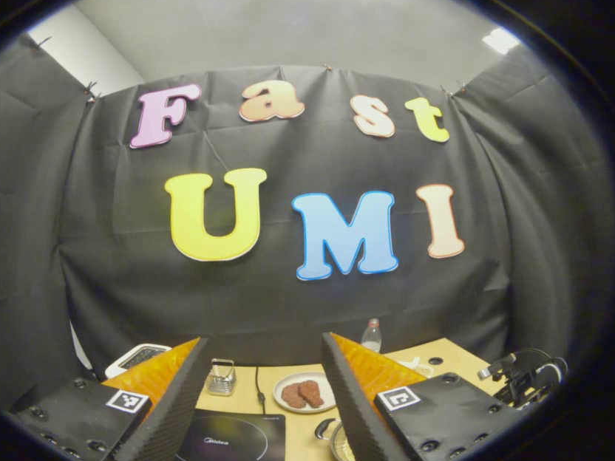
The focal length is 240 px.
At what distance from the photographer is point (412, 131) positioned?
946 millimetres

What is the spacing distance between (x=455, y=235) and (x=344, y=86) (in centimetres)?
93.1

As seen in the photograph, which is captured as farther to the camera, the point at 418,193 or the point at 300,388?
the point at 418,193

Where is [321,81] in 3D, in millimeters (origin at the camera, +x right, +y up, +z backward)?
(116, 837, -963)

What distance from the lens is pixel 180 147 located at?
754mm

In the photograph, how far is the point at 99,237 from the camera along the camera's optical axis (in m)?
0.622

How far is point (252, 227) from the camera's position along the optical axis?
2.462 feet

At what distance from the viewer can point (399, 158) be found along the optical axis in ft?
2.940

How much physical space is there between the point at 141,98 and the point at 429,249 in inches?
59.15

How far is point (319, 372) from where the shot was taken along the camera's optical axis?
64.2 centimetres

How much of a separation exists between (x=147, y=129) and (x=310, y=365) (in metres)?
1.255

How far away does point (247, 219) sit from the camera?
29.57 inches

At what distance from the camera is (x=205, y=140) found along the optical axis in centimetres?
78.3

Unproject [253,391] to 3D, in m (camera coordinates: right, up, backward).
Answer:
(-0.137, -0.565, -0.559)

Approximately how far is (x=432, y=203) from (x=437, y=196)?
4.9cm

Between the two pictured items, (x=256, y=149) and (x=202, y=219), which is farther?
(x=256, y=149)

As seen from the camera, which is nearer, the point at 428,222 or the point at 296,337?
the point at 296,337
